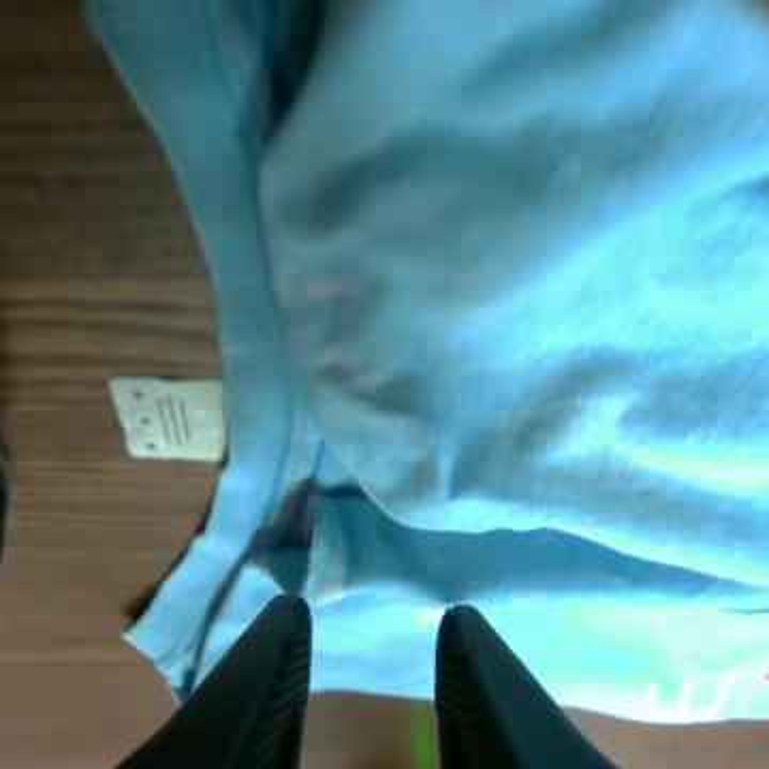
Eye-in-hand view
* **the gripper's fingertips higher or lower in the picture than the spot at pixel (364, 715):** higher
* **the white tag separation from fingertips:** 8 cm
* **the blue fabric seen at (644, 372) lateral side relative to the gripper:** right
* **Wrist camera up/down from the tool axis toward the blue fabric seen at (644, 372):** up
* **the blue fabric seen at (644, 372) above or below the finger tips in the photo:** above
